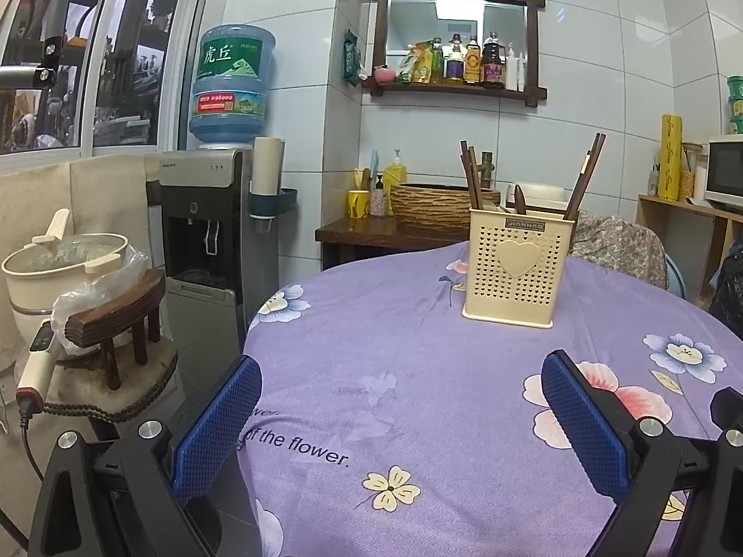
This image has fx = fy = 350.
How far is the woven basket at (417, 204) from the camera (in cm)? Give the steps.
Physical size ~ 13.5 cm
Edge pixels: (429, 185), (429, 228)
Size in pixels = 228 - 185 = 43 px
Distance from the camera = focal length * physical size / size in pixels = 350 * 13.5 / 43 = 109.9 cm
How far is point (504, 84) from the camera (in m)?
1.210
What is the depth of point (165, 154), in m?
0.866
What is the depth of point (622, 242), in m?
0.916
